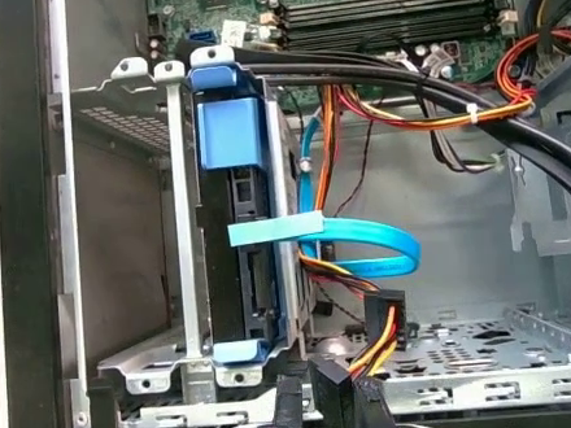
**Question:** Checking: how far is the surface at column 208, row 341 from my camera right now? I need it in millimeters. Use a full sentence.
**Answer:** The surface at column 208, row 341 appears at a camera distance of 206 mm.

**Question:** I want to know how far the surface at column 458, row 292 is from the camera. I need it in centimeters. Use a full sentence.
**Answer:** In this image, the depth of the surface at column 458, row 292 is roughly 33.6 cm.

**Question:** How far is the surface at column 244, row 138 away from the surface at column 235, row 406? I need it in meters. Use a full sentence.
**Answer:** The distance of the surface at column 244, row 138 from the surface at column 235, row 406 is about 0.098 m.

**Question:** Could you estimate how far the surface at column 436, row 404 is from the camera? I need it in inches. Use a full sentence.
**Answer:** The surface at column 436, row 404 sits 6.8 in from the camera.

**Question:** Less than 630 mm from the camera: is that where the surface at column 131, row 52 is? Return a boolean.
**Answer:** True

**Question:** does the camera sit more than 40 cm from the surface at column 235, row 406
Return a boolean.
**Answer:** False

